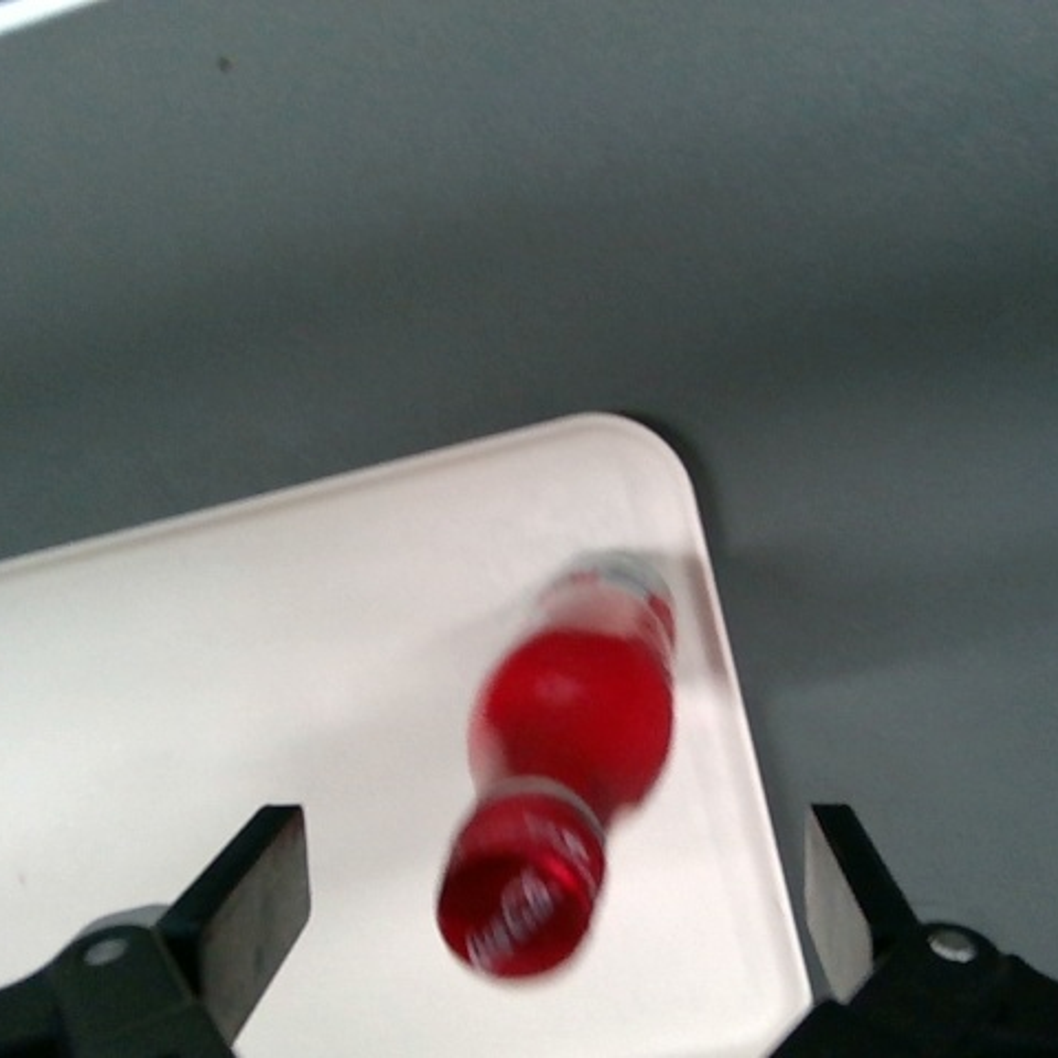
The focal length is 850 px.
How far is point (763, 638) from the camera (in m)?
0.314
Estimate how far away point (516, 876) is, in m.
0.151
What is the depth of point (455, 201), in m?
0.293
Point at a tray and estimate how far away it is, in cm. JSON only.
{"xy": [102, 699], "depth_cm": 32.7}
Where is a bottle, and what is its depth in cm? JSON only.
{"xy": [574, 710], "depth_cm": 20.2}
